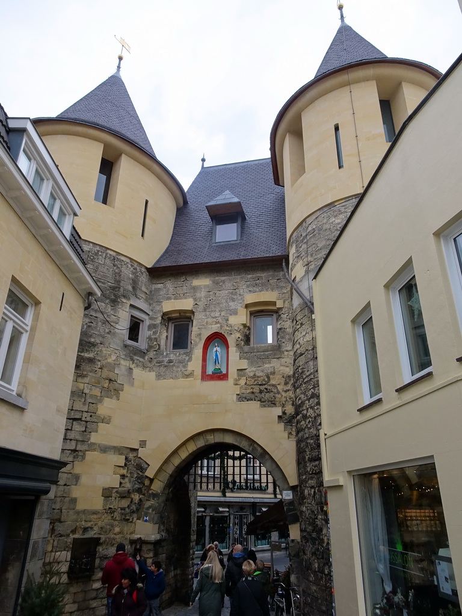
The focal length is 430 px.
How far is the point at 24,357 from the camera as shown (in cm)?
607

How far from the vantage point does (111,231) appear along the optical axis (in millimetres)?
10133

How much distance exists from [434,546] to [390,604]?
0.97 metres

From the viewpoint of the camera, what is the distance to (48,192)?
6805 mm

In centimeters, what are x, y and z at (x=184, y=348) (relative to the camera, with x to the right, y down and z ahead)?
(-109, 95, 1030)

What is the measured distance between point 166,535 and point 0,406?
576 cm

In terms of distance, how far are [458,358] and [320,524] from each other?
15.8 feet

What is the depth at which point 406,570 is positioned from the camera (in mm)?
3504

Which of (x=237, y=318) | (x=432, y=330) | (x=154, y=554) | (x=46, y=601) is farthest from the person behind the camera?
(x=237, y=318)

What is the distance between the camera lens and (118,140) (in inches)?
425

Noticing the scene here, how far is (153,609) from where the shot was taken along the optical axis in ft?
21.2

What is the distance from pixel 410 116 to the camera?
3.75 metres

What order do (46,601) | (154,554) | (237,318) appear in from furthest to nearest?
(237,318) > (154,554) > (46,601)

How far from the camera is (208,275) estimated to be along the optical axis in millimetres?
10656

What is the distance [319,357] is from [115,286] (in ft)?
18.1

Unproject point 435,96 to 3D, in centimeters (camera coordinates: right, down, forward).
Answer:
(162, -167, 343)

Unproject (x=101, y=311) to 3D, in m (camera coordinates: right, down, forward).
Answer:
(-2.77, 0.07, 9.32)

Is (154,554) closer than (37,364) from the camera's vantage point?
No

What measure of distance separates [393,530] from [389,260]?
7.75 ft

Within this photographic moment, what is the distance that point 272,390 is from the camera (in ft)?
29.7

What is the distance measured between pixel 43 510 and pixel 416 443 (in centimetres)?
569

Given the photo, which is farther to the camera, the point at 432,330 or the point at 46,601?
the point at 46,601

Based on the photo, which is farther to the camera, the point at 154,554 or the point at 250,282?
the point at 250,282
